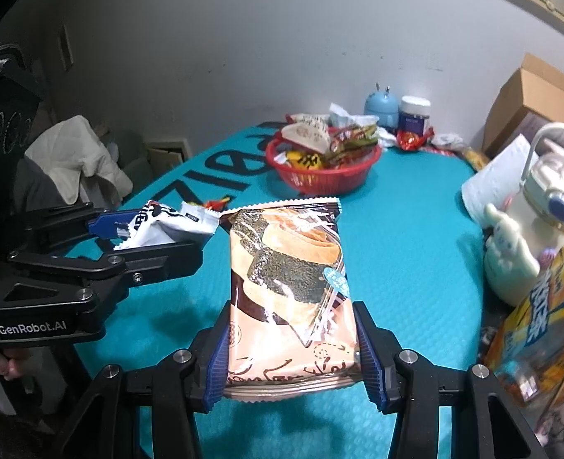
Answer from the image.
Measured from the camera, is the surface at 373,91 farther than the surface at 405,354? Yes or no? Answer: Yes.
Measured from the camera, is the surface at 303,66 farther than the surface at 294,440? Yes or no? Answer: Yes.
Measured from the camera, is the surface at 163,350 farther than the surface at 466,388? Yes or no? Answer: Yes.
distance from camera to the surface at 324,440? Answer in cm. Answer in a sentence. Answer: I'd estimate 13.8 cm.
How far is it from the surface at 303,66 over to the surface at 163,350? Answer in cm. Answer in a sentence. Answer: I get 68.3 cm.
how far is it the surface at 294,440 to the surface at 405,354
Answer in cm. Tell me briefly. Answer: About 14.0 cm.
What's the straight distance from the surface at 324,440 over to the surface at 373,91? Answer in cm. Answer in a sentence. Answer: It comes to 65.9 cm.
